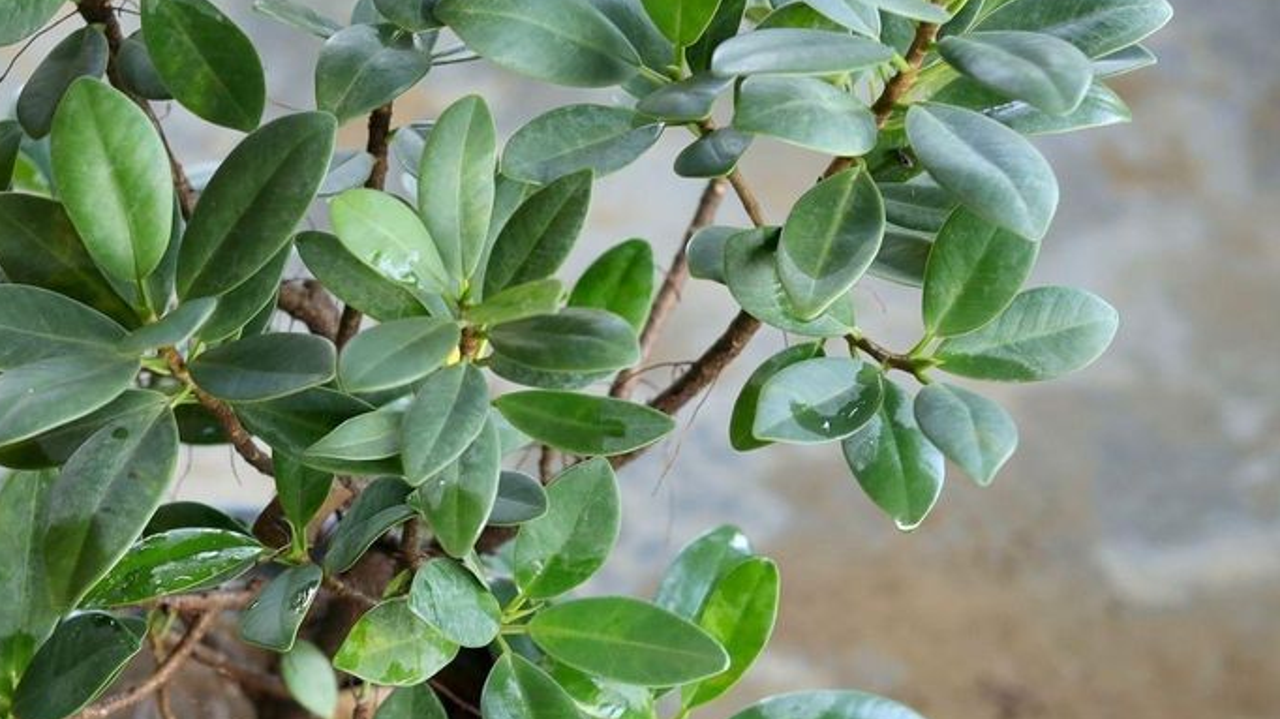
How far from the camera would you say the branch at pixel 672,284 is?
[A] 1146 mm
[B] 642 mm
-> [A] 1146 mm
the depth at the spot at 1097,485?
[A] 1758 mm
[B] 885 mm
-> [A] 1758 mm
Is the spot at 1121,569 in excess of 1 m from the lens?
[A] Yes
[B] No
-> [A] Yes
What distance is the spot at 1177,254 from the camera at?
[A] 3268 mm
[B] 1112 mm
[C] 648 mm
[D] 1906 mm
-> [D] 1906 mm
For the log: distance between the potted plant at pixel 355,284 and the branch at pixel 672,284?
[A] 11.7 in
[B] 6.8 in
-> [B] 6.8 in
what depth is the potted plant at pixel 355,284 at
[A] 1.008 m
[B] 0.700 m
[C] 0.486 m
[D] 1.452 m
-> [A] 1.008 m
